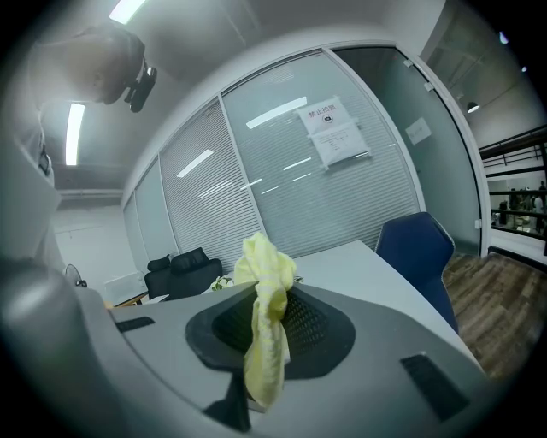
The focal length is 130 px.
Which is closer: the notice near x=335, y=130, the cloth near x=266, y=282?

The cloth, it seems.

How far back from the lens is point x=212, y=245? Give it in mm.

Approximately 1103 mm.

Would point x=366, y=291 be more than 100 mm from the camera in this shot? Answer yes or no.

Yes

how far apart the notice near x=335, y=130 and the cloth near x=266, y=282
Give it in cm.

Best guess: 98.3 cm.

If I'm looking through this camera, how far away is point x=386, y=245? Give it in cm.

It's roughly 55.7 cm from the lens.

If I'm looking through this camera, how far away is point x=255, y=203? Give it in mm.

Its depth is about 935 mm.

